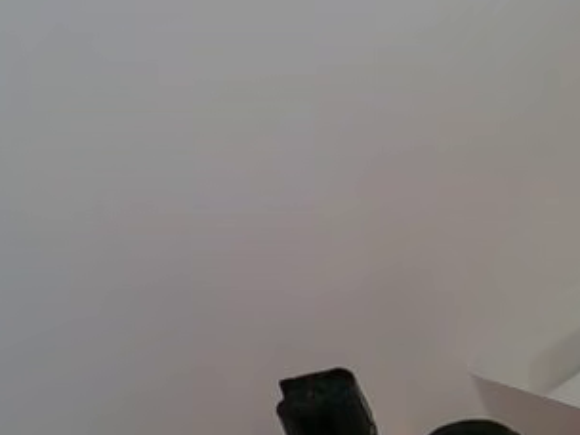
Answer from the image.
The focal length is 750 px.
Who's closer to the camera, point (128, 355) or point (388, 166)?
point (128, 355)
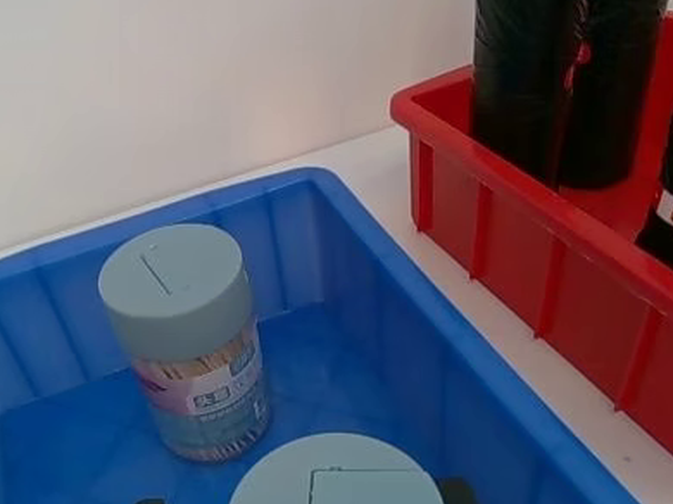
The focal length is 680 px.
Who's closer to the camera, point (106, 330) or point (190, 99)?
point (106, 330)
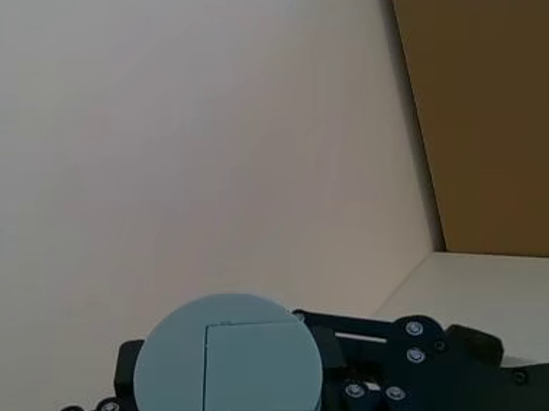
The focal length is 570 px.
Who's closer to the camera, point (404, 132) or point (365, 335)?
point (365, 335)
